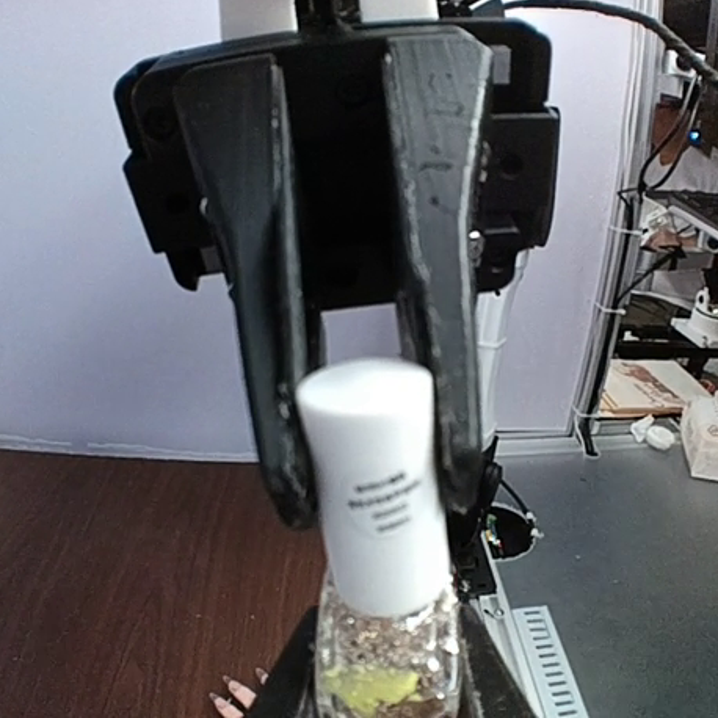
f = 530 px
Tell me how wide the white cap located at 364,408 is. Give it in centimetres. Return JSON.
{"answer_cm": 1.4}
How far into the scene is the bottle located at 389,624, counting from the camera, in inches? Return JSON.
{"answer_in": 2.5}
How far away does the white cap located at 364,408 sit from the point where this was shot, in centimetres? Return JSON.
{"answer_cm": 5.5}
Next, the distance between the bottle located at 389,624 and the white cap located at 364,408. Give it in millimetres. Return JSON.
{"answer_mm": 32}
